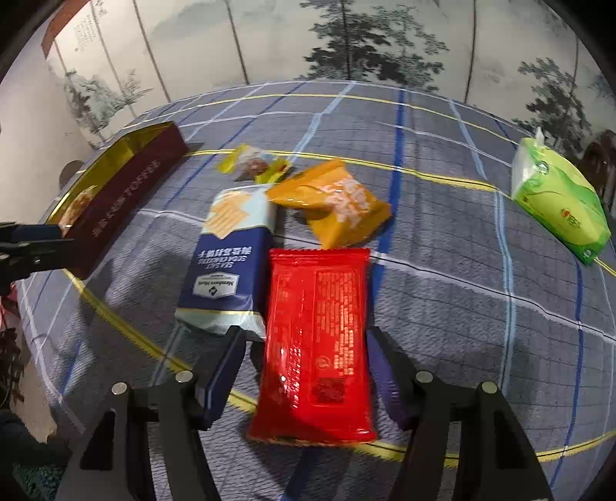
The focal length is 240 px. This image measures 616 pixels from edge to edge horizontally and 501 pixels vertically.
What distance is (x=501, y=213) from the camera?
152 millimetres

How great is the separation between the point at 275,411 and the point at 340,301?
65 millimetres

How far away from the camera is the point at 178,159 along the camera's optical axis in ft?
0.880

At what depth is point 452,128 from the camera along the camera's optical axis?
249 mm

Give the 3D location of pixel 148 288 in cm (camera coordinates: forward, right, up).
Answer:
(15.8, -12.3, -1.8)

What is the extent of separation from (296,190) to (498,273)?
15.8cm

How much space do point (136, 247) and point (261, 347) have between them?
0.528ft

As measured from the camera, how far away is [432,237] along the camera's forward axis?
0.152 metres

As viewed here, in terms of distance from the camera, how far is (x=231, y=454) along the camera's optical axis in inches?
3.70

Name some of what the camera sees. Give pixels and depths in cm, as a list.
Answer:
- red pack (316, 339): 11.4 cm

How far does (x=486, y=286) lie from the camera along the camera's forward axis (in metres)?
0.126

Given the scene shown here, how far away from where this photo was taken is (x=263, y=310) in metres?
0.129

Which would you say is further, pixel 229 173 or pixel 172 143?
pixel 172 143

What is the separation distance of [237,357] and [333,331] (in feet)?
0.160

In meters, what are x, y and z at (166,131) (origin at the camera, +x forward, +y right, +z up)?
(0.230, -0.176, 0.173)

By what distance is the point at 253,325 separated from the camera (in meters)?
0.120

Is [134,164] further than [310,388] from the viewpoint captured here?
Yes

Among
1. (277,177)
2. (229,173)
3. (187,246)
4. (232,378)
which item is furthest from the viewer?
(229,173)
